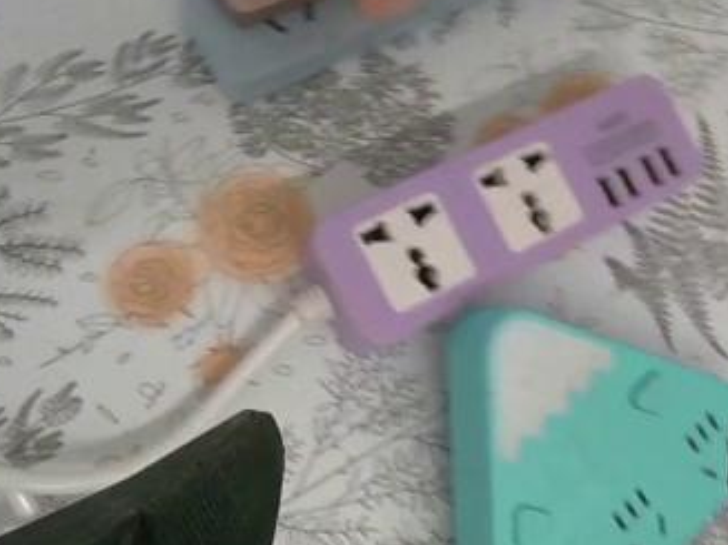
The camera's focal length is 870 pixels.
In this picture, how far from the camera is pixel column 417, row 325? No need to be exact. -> 30 cm
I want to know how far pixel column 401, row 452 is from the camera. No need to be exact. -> 32 cm
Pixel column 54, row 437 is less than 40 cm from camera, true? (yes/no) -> Yes
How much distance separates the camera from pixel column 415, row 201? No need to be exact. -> 31 cm
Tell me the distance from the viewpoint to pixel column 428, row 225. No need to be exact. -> 31 cm
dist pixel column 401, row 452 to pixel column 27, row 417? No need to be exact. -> 13 cm
